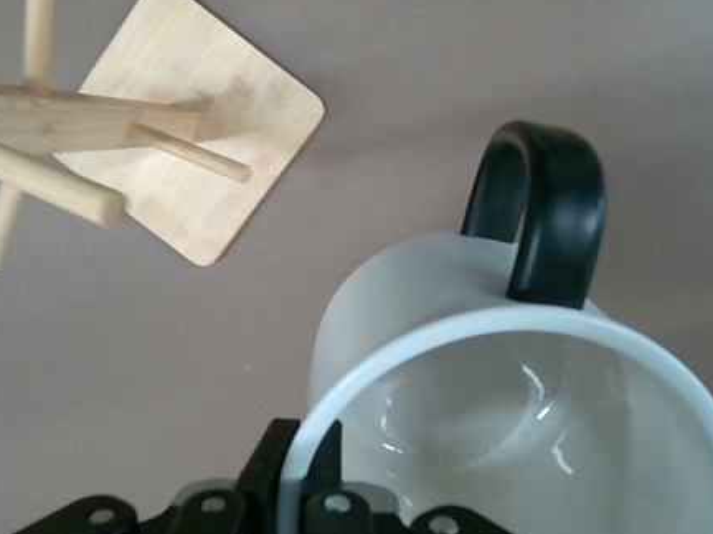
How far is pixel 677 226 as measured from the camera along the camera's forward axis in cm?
48.7

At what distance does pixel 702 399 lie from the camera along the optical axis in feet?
0.438

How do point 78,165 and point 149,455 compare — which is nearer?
point 78,165

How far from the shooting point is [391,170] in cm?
48.7

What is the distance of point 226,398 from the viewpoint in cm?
53.1

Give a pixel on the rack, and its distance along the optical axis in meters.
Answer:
[51,121], 0.267 meters

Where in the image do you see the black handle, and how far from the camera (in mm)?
(540,206), 127 mm

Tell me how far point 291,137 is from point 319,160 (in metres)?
0.028

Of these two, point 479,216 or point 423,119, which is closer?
point 479,216

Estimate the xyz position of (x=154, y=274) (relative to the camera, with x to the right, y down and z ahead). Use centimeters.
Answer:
(-16.3, 0.6, 51.3)

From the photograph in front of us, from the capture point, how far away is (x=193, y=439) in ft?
1.773

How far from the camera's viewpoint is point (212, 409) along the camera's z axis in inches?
21.03

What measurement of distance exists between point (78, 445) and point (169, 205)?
229mm

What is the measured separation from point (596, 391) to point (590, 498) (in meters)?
0.030

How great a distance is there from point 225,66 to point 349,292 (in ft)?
1.144

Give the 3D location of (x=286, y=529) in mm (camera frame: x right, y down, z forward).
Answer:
(-15, 55, 135)

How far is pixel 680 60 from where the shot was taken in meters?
0.462

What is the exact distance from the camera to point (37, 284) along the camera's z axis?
51.9 cm

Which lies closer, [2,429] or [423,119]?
[423,119]
